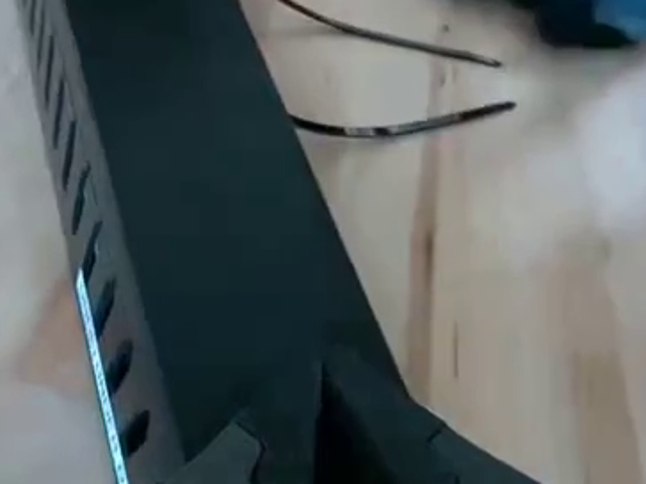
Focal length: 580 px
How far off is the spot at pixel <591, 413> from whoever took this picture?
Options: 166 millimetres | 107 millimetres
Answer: 166 millimetres
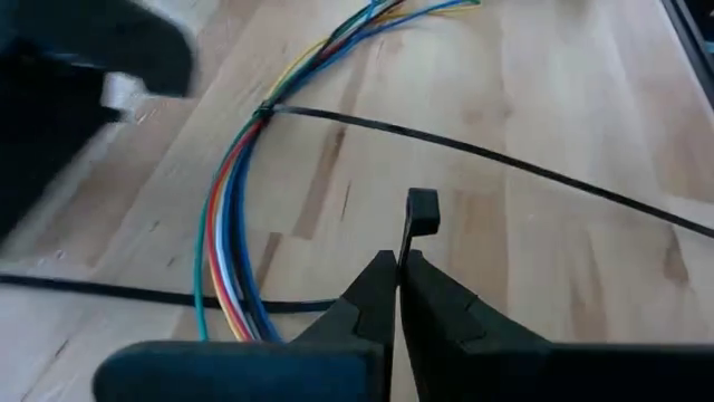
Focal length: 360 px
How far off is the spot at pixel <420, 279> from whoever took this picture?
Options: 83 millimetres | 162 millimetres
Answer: 83 millimetres
